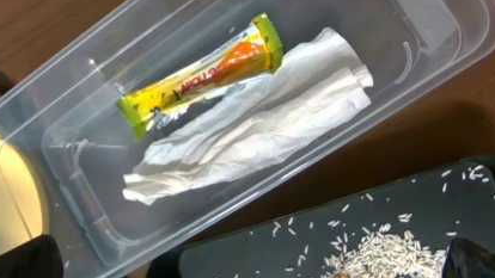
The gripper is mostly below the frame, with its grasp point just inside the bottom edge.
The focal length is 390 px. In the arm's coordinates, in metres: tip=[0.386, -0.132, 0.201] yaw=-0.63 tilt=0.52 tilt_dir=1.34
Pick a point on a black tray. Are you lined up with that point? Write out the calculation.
Black tray: at (494, 210)
Spot straight below the gripper: (308, 186)
Gap right in the picture ≈ 0.130 m
Gap up in the picture ≈ -0.013 m
Picture right, in the arm's axes = (cos(yaw), sin(yaw)) = (cos(-0.63), sin(-0.63)) = (0.808, -0.589)
Picture up, in the arm's axes = (-sin(yaw), cos(yaw)) = (0.589, 0.808)
Move = gap right × picture right + gap up × picture up = 0.130 × (0.808, -0.589) + (-0.013) × (0.589, 0.808) = (0.097, -0.087) m
Goal = tip + move = (0.386, -0.132) + (0.097, -0.087) = (0.483, -0.219) m
Length of the move = √(0.097² + (-0.087)²) = 0.130 m
Lined up (within 0.02 m)? 0.130 ≥ 0.02, so no
